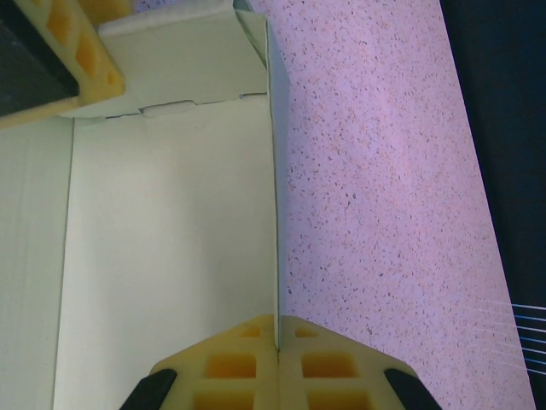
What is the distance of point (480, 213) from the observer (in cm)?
41.8

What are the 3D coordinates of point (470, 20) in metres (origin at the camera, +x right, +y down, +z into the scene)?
(0.237, -0.226, 0.399)

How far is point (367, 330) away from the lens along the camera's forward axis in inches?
10.45

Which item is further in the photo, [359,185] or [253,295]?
[359,185]

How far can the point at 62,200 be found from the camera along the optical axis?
14.9cm

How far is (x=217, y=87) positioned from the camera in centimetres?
13.8

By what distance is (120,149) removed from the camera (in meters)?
0.156

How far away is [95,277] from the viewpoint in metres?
0.151

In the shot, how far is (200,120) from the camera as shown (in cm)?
15.3

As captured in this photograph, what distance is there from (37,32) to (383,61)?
0.302m

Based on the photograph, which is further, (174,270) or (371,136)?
(371,136)

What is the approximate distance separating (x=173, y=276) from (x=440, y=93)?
36.2 centimetres

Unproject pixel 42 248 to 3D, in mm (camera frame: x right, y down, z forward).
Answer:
(-97, 17, 139)

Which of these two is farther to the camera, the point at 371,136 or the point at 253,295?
the point at 371,136

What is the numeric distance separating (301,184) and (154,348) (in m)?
0.137

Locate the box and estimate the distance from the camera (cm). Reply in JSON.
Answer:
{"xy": [171, 257], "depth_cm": 15.2}

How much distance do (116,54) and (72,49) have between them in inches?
1.11

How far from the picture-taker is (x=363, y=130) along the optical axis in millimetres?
282
